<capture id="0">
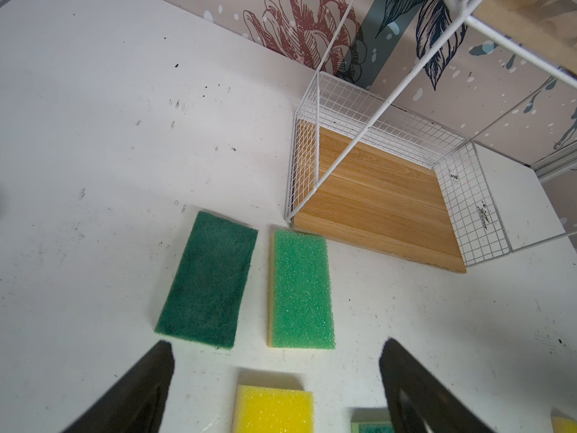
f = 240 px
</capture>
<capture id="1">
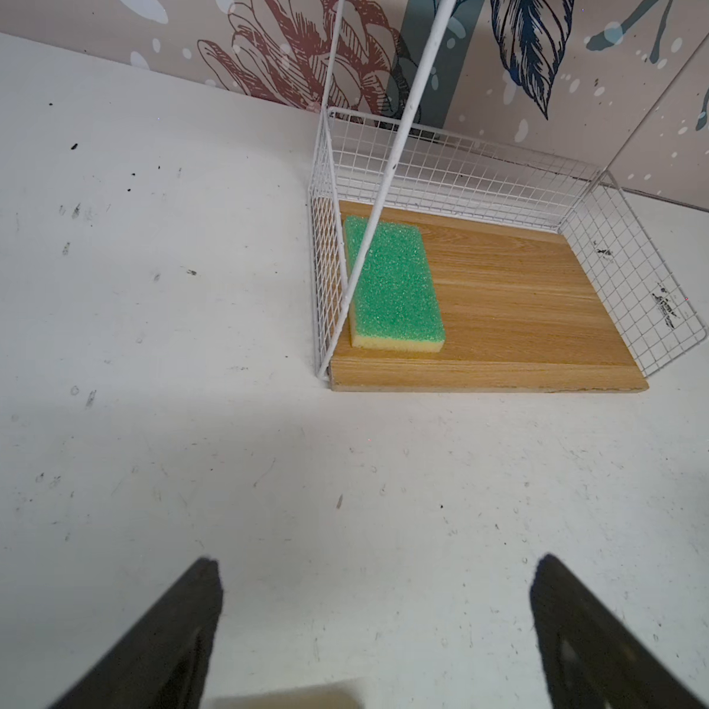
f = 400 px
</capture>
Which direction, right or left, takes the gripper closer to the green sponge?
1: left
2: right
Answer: 2
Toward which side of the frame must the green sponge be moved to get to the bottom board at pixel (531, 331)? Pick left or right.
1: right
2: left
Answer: 1
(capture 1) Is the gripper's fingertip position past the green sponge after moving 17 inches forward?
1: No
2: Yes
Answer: 2
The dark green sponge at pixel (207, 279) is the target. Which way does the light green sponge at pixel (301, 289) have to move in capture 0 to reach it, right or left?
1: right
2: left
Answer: 2
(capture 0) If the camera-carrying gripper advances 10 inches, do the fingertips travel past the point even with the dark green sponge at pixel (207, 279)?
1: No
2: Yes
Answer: 2
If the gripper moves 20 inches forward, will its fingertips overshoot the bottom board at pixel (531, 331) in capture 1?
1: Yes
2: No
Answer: 1
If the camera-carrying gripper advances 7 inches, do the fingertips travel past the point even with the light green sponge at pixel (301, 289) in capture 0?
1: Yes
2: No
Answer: 1
